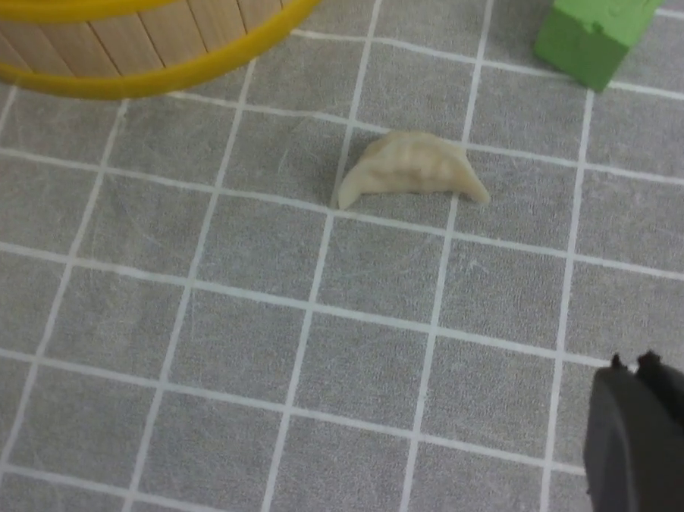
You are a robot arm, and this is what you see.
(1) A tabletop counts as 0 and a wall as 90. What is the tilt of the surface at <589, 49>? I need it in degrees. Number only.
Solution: 90
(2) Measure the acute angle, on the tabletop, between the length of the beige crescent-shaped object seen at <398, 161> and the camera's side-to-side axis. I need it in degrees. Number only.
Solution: 2
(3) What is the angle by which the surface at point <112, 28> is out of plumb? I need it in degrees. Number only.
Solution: 3
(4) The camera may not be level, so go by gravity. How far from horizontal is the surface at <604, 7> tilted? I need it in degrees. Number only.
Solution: 2
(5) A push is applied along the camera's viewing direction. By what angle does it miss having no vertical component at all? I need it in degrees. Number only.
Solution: 73
